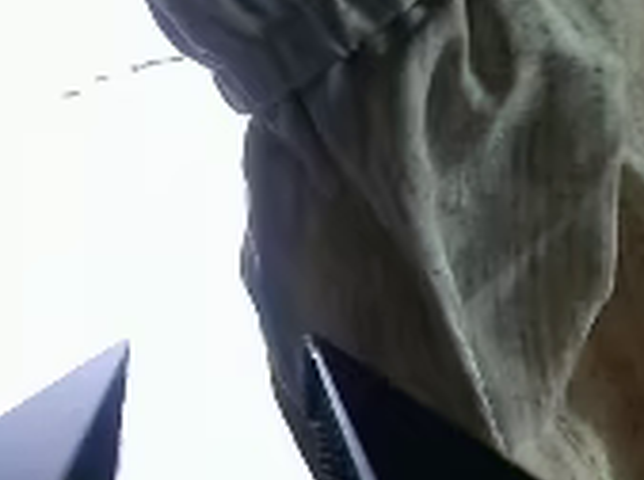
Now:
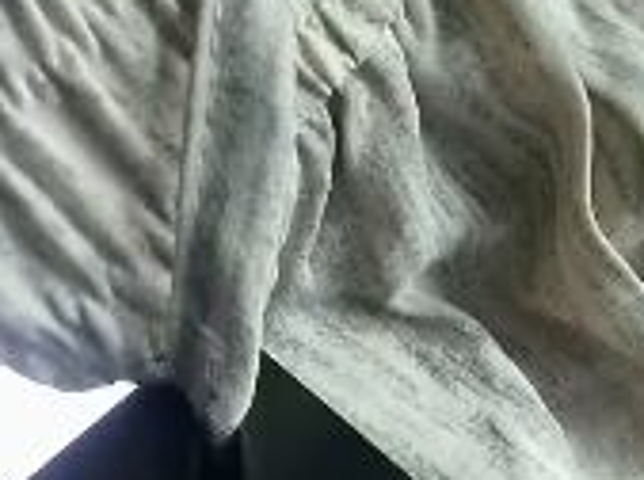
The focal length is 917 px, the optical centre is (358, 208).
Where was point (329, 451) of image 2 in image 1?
on the gripper
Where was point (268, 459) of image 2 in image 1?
on the gripper
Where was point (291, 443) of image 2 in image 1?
on the gripper
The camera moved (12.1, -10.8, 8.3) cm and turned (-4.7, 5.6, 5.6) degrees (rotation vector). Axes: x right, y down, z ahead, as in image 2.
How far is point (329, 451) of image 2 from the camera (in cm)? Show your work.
Match in image 1: it moves with the camera, so can't triangulate
Depth ≈ 11.2 cm
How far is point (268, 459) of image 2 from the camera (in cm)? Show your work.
Match in image 1: it moves with the camera, so can't triangulate
Depth ≈ 11.1 cm
